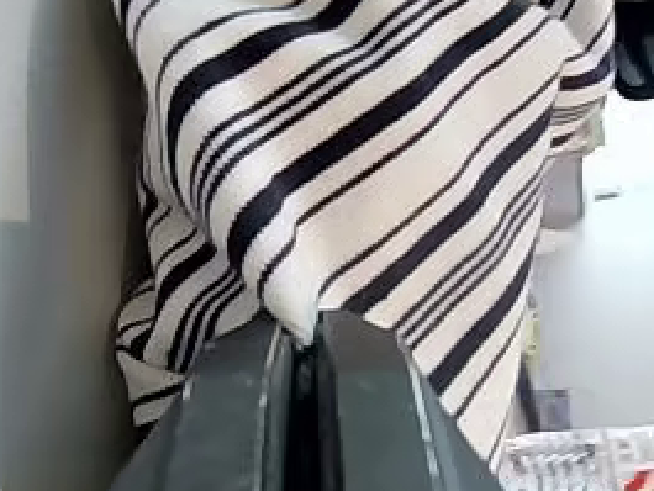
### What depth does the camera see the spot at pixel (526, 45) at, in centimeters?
13.7 cm.

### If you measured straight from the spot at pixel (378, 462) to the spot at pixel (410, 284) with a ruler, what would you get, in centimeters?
5.5 cm.

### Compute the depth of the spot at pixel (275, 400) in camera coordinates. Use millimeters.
77 mm.

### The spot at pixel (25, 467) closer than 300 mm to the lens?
Yes.

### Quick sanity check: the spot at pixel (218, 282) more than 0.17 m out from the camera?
No.

